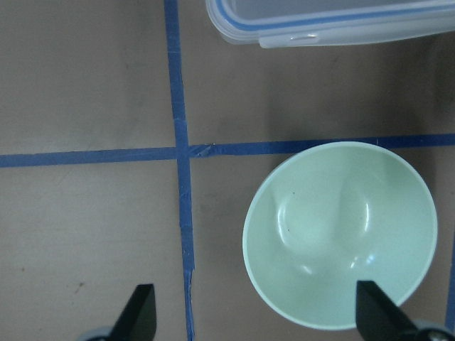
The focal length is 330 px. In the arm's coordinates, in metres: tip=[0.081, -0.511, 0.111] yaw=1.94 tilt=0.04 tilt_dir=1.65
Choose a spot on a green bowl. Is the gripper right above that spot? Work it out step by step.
Green bowl: pixel (343, 214)
Where the gripper would land: (243, 244)
Offset right in the image: about 0.087 m
Offset up in the image: about 0.005 m
Image right, in the arm's axes = (cos(yaw), sin(yaw)) = (cos(1.94), sin(1.94)) = (-0.361, 0.933)
Image up, in the arm's axes = (-sin(yaw), cos(yaw)) = (-0.933, -0.361)
Move = offset right * image right + offset up * image up = 0.087 * (-0.361, 0.933) + 0.005 * (-0.933, -0.361) = (-0.036, 0.079) m
Target = tip + move = (0.081, -0.511) + (-0.036, 0.079) = (0.045, -0.432) m
Distance to move = sqrt((-0.036)^2 + 0.079^2) = 0.087 m
Lined up (within 0.02 m)? 0.087 >= 0.02, so no
